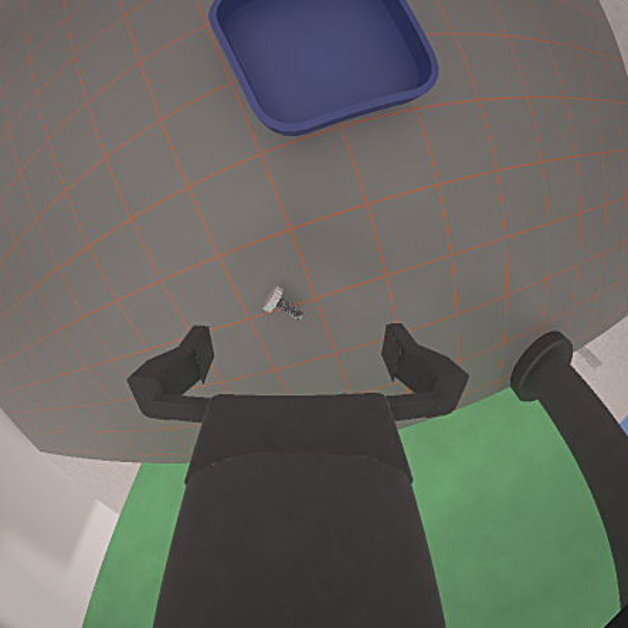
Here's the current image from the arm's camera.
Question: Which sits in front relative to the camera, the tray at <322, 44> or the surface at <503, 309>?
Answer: tray at <322, 44>

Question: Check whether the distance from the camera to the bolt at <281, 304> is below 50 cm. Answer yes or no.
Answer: yes

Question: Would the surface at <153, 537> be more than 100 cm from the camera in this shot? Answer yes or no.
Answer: no

